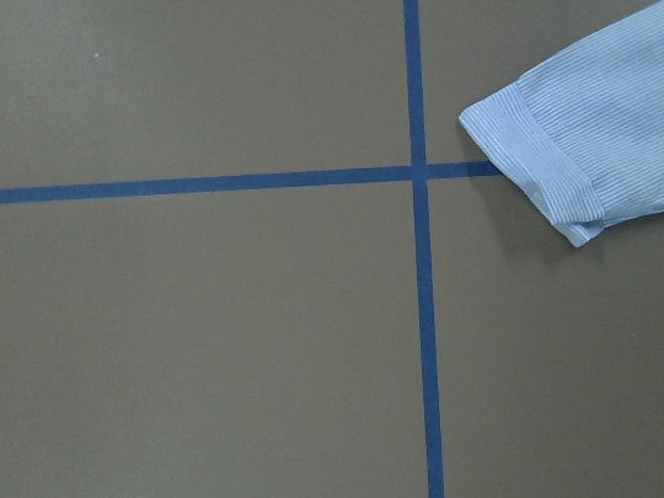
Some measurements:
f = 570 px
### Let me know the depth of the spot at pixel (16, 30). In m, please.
0.408 metres

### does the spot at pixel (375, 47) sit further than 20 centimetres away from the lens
yes

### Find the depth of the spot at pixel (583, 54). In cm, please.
37.0 centimetres

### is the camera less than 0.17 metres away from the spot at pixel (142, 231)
no

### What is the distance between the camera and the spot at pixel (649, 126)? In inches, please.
14.3 inches

